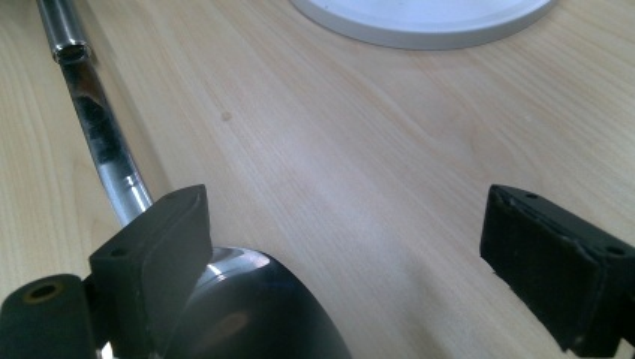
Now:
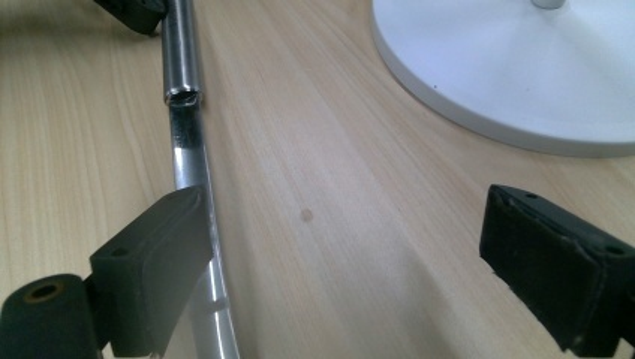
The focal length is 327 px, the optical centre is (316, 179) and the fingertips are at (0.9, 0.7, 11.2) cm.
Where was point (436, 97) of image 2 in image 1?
[330, 17]
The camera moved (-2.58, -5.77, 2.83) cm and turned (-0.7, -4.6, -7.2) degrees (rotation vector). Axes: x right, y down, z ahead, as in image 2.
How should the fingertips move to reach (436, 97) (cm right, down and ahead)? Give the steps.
Match in image 1: (330, 17)
Lens distortion: small
Without the rotation = (330, 17) rotated by (0.7, 4.6, 7.2) degrees = (377, 15)
Parallax in y = 15 - 97 = -82 px
Pixels from centre = 15 - 179 = -164 px
Depth = (focal length × move down - pixels from centre × move ahead) / parallax = (327 × (-5.77) - (-164) × 2.83) / (-82) = (-1886.79 - (-464.12)) / (-82) = -1422.67 / (-82) = 17.3 cm
Right of the camera = (x - centre x) × depth / focal length = (436 - 316) × 17.3 / 327 = 6.3 cm
Down from the camera = (y - centre y) × depth / focal length = (97 - 179) × 17.3 / 327 = -4.3 cm
Offset = (right, down, depth) - fingertips = (6.3, -4.3, 17.3) - (0.9, 0.7, 11.2) = (5.4, -5.0, 6.1) cm
Between the fingers? no
